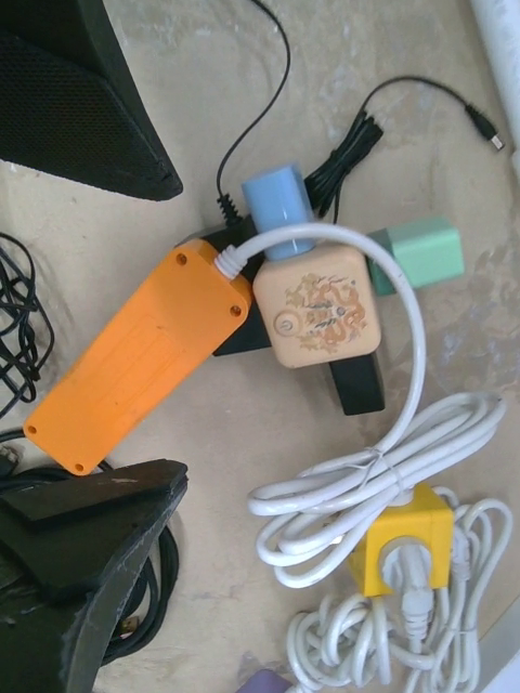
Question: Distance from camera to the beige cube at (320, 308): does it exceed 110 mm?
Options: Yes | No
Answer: Yes

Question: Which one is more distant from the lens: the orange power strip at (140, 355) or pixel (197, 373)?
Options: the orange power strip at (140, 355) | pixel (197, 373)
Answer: pixel (197, 373)

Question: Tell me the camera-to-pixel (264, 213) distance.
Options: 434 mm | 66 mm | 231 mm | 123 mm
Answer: 231 mm

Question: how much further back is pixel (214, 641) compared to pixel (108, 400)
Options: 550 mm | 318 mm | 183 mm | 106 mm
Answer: 106 mm

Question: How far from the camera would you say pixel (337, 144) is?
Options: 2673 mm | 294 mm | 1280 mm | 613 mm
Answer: 294 mm

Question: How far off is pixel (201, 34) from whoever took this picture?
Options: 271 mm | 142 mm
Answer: 271 mm

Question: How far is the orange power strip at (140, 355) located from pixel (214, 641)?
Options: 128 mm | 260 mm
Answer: 260 mm

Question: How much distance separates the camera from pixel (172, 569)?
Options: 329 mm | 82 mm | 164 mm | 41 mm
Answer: 329 mm

